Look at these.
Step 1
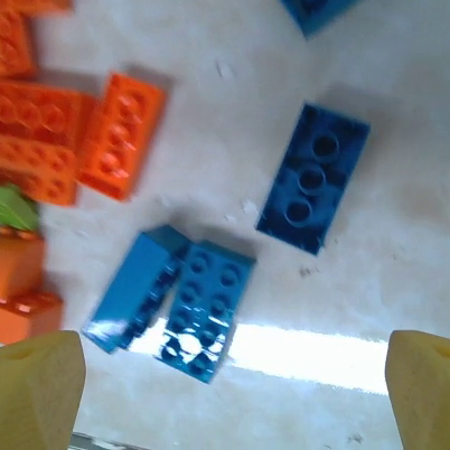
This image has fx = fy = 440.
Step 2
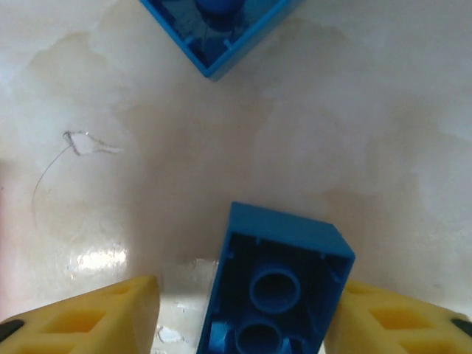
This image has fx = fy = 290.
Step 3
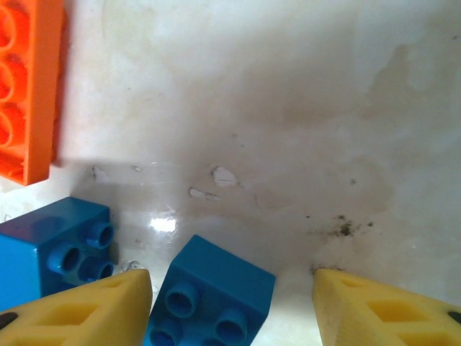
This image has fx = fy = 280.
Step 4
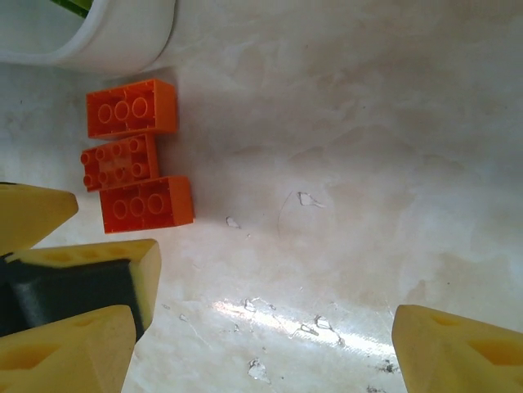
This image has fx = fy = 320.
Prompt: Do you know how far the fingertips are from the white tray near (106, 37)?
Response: 17.0 centimeters

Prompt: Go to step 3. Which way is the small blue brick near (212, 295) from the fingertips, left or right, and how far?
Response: 0.6 centimeters left

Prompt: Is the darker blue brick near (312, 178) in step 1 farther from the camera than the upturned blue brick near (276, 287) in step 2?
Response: yes

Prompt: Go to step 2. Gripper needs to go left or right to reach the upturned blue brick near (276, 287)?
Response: right

